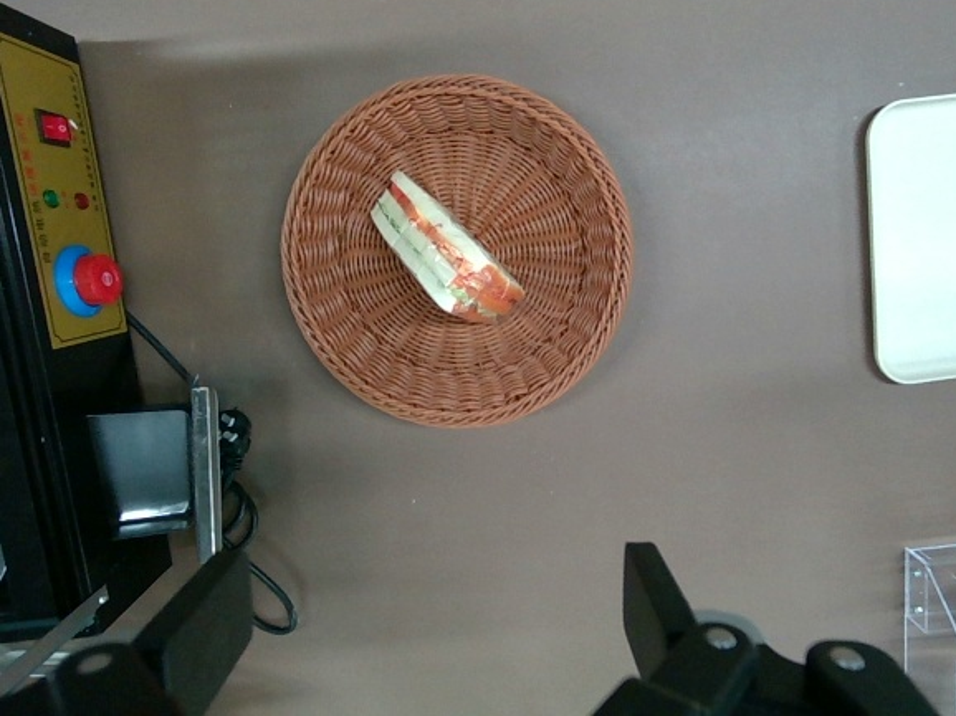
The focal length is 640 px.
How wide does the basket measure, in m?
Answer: Roughly 0.293 meters
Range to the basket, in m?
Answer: Roughly 0.567 meters
